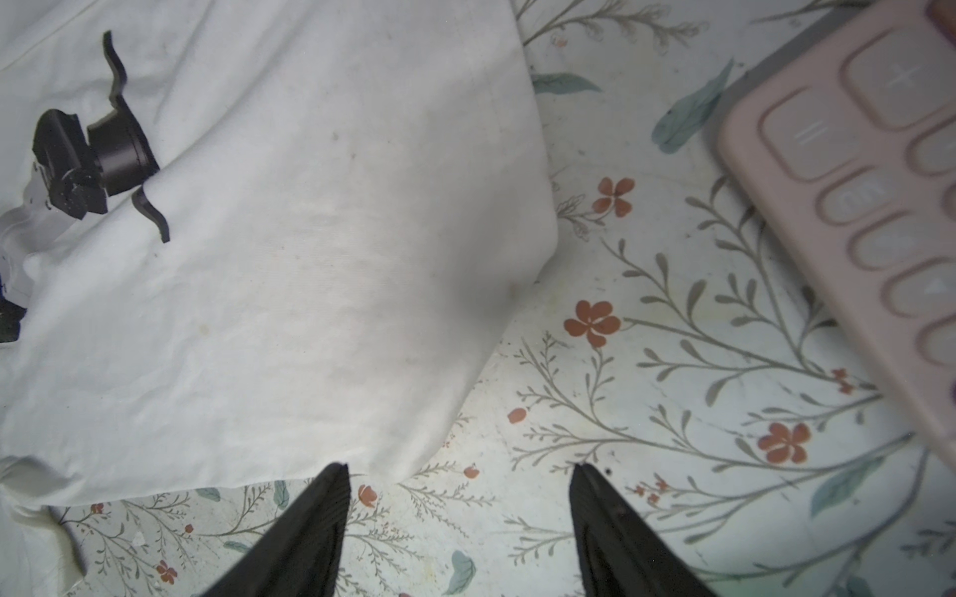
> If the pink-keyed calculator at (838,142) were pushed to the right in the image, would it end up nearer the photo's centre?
No
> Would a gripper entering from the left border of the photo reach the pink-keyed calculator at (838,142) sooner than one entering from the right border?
No
